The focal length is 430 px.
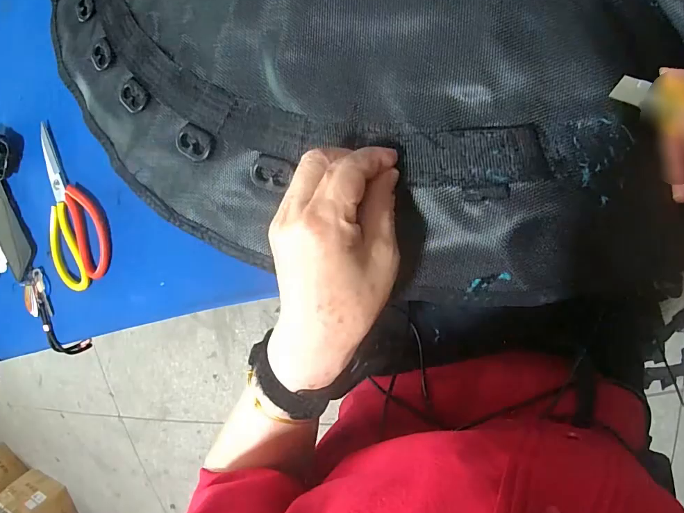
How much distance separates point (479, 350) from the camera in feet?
1.22

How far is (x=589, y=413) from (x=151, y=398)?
153.4cm

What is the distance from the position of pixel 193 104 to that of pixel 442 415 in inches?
13.77

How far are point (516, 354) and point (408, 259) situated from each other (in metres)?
0.15

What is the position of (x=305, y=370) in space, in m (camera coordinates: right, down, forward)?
(-0.024, 0.072, 0.265)

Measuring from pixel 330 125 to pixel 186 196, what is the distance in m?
0.14

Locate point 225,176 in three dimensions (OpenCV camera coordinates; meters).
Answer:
(-0.095, -0.067, 0.339)

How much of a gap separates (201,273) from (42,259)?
27.2 cm

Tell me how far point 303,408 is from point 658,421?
113.8cm

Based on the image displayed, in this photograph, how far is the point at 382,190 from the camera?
269mm

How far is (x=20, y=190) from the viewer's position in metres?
0.45

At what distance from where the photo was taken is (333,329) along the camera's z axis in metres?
0.25

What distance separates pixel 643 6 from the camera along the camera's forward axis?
208 mm

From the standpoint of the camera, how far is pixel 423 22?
26.5 cm

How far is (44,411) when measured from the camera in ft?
6.16

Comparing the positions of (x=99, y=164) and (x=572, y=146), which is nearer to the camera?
(x=572, y=146)

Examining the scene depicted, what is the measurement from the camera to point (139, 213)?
38.3 centimetres

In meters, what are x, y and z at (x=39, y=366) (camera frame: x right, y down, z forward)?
(-1.600, 0.527, 1.783)

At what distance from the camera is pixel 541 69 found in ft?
0.81
